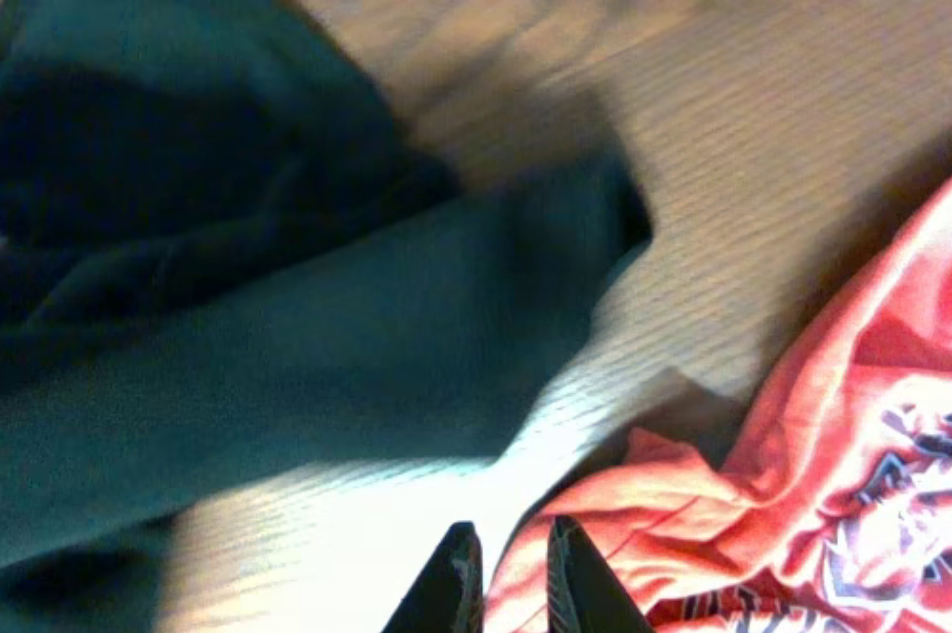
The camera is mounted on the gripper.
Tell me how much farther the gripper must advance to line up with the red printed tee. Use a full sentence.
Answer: Only counting the approach direction, the red printed tee is forward of the fingertip plane by 14 cm.
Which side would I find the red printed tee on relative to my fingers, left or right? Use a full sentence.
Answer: Aligning the TCP with the red printed tee requires a shift to the right.
